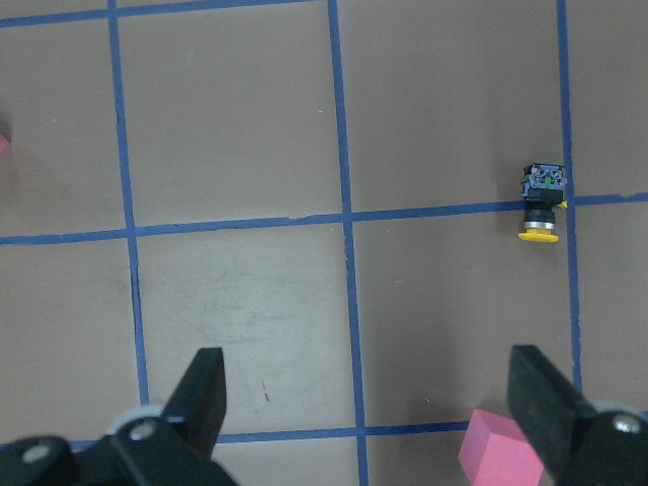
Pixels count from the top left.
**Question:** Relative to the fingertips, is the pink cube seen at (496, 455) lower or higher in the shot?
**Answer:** Lower.

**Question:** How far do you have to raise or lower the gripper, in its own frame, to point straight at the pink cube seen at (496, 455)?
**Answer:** Down 0.225 m.

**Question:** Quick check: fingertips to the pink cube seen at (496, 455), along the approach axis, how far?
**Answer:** ~0.260 m.

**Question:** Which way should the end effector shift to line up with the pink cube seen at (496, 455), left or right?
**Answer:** Right.

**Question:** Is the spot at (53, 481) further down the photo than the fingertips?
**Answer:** Yes.

